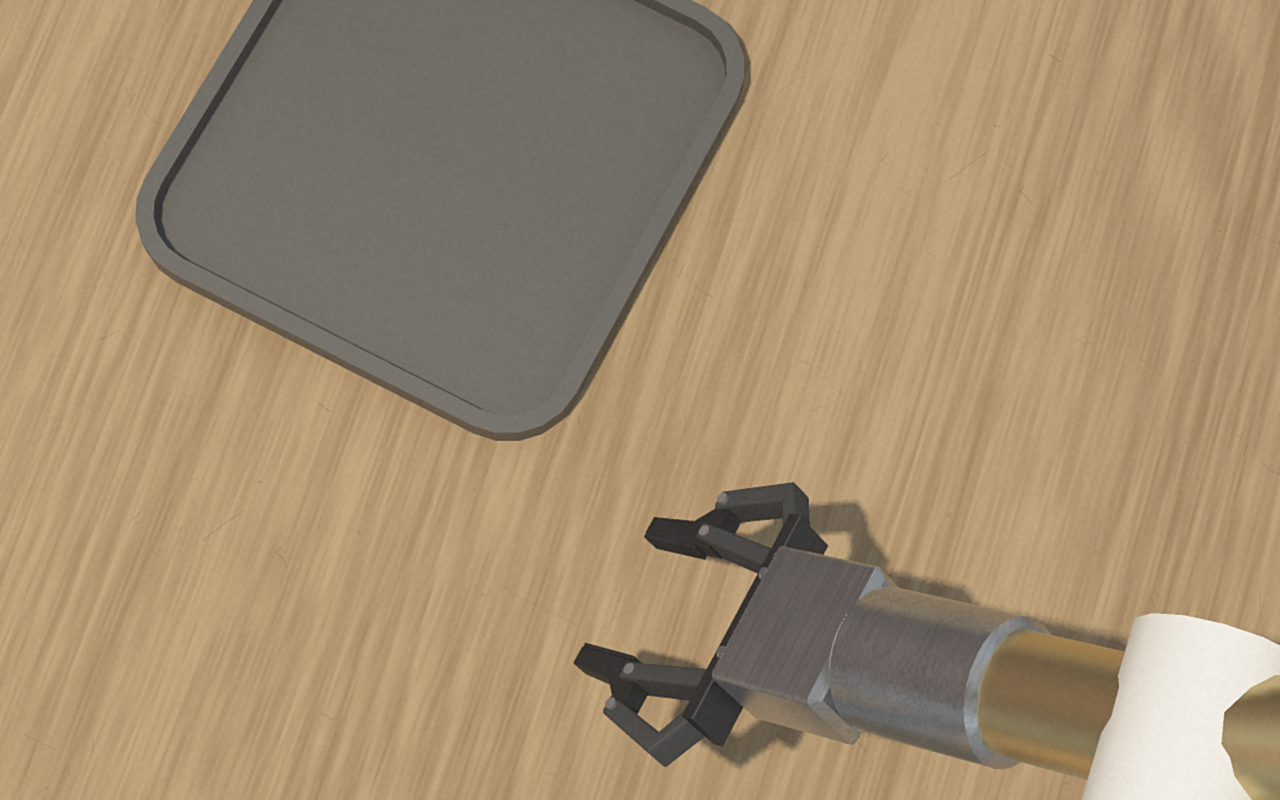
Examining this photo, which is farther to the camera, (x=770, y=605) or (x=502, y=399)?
(x=502, y=399)

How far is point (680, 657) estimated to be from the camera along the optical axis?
109.3 cm

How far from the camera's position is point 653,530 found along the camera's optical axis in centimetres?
102.0

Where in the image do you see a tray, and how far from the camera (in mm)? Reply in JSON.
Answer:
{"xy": [443, 185], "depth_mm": 1145}

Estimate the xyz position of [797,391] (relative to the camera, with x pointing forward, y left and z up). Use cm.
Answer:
(112.5, -6.8, 0.4)

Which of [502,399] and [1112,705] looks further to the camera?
[502,399]

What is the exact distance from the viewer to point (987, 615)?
2.885 feet

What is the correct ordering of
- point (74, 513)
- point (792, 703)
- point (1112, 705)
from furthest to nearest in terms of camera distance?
point (74, 513), point (792, 703), point (1112, 705)

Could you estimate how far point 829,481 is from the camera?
1.11 metres

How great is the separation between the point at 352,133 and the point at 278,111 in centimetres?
3.5

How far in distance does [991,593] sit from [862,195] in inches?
7.33

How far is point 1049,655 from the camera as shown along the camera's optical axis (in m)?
0.85

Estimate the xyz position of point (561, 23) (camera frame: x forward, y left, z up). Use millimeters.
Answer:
(1167, 35, 169)

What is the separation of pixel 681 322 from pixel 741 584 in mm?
119

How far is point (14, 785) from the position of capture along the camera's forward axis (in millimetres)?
1072

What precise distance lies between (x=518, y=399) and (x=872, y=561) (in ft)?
0.55

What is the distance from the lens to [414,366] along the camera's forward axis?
1.12 m

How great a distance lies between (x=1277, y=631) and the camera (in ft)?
3.61
